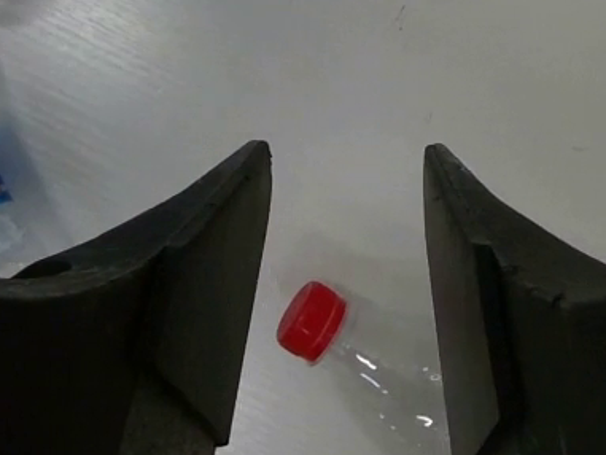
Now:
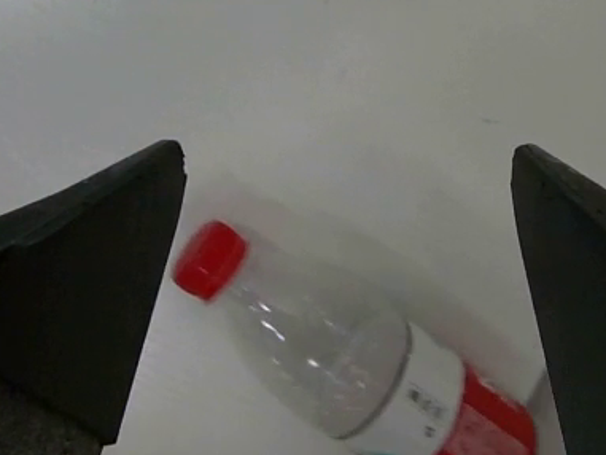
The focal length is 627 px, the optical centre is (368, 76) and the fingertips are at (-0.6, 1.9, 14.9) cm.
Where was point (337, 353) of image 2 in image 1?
[441, 408]
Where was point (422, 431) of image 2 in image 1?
out of view
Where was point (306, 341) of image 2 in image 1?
[410, 395]
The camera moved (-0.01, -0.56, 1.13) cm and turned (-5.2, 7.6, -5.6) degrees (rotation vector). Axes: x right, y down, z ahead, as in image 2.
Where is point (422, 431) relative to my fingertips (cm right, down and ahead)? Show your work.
Same point in image 1: out of view, so can't triangulate
Estimated depth ≈ 27.3 cm
Right of the camera ≈ 2.4 cm
Down from the camera ≈ 15.7 cm
From the fingertips = (right, down, depth) − fingertips = (2.4, 15.7, 27.3) − (-0.6, 1.9, 14.9) = (3.0, 13.8, 12.4) cm
Is that point where the fingertips would close? no
